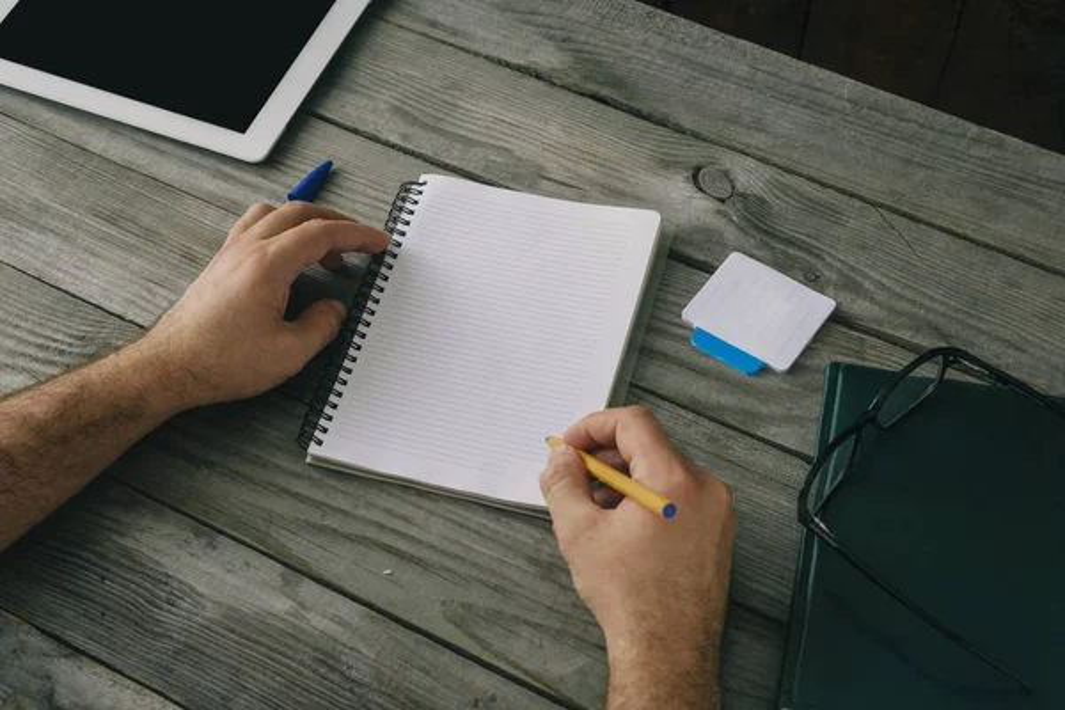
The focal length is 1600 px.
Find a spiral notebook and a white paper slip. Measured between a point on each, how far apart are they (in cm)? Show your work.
Spiral notebook: pixel (481, 339), depth ≈ 102.5 cm
White paper slip: pixel (758, 311), depth ≈ 103.1 cm
Difference across the image ≈ 17.9 cm
Depth difference = 103.1 − 102.5 = 0.6 cm
Straight-line distance = √(difference across the image² + depth difference²) = √(17.9² + 0.6²) = 17.9 cm
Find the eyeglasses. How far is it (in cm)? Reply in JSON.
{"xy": [884, 419], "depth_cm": 96.3}
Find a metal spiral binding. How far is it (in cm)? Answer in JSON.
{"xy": [357, 322], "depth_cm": 103.7}
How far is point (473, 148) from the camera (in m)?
1.122
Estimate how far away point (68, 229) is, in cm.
111.0
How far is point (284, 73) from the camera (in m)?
1.152
